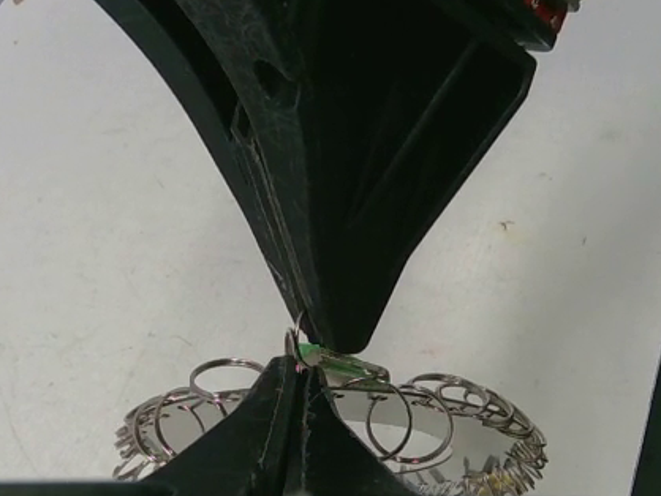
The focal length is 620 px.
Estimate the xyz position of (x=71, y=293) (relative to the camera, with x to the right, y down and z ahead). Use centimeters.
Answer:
(-19.8, 3.4, 46.9)

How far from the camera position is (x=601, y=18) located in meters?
0.496

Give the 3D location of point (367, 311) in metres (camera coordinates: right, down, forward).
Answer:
(0.009, 0.016, 0.150)

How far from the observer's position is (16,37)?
656 millimetres

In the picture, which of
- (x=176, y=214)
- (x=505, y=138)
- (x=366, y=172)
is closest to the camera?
(x=366, y=172)

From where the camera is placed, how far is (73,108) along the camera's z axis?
22.78 inches

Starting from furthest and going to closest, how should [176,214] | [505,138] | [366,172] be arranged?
[176,214] → [505,138] → [366,172]

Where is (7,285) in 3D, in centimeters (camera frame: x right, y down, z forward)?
(-25.8, 2.9, 48.7)

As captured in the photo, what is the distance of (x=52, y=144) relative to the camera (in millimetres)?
559

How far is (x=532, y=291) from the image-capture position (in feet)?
1.282

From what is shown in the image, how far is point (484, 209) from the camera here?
0.429 meters

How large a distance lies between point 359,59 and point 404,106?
16mm

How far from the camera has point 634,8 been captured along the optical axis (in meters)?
0.493

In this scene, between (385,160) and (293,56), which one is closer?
(293,56)

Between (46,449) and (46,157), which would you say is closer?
(46,449)

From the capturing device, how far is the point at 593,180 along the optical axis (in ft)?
1.388

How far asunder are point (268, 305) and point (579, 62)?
0.962 feet

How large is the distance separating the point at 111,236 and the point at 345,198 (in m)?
0.403

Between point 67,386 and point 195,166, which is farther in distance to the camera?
point 195,166

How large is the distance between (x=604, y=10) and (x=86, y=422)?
1.612ft

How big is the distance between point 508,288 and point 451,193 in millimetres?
271

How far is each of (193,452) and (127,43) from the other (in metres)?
0.594

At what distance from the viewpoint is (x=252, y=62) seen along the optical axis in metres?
0.104
